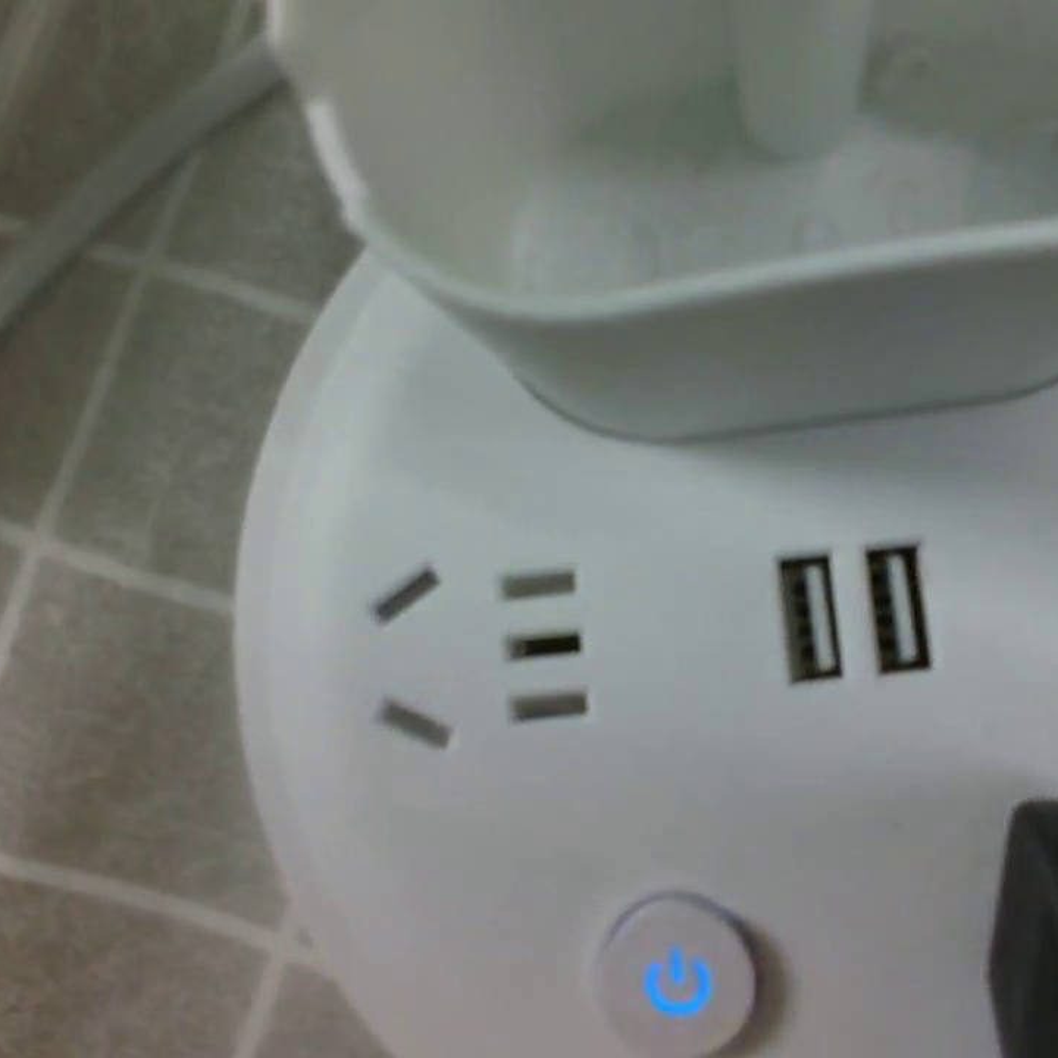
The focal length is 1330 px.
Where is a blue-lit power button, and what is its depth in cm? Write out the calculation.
Position in the image: (675, 974)
Endpoints: (595, 976), (756, 976)
Apparent span = 756 - 595 = 161 px
Physical span: about 1.6 cm
Depth = focal length * physical span / apparent span = 1330 * 1.6 / 161 = 13.2 cm
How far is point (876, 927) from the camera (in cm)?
13.1
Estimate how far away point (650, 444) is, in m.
0.136
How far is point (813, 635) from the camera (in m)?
0.133
